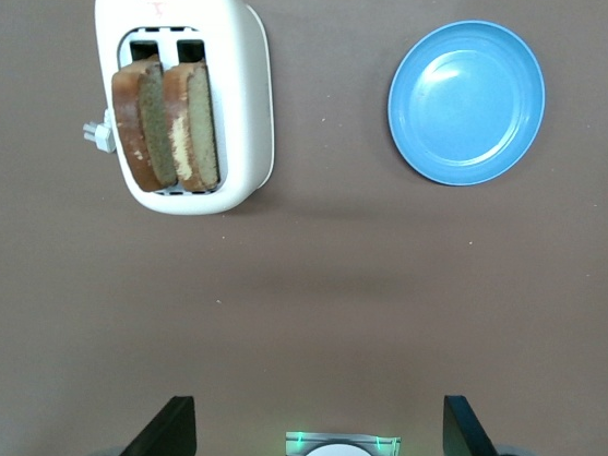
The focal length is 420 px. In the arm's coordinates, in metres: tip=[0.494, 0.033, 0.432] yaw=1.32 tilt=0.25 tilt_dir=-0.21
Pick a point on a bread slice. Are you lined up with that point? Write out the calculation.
Bread slice: at (136, 83)
Where the gripper would land: (335, 183)
Gap right in the image ≈ -0.149 m
Gap up in the image ≈ 0.126 m
Image right, in the arm's axes = (cos(yaw), sin(yaw)) = (cos(1.32), sin(1.32)) = (0.248, 0.969)
Image up, in the arm's axes = (-sin(yaw), cos(yaw)) = (-0.969, 0.248)
Move = gap right × image right + gap up × image up = -0.149 × (0.248, 0.969) + 0.126 × (-0.969, 0.248) = (-0.159, -0.113) m
Goal = tip + move = (0.494, 0.033) + (-0.159, -0.113) = (0.335, -0.080) m
Length of the move = √((-0.159)² + (-0.113)²) = 0.195 m
Lined up (within 0.02 m)? 0.195 ≥ 0.02, so no
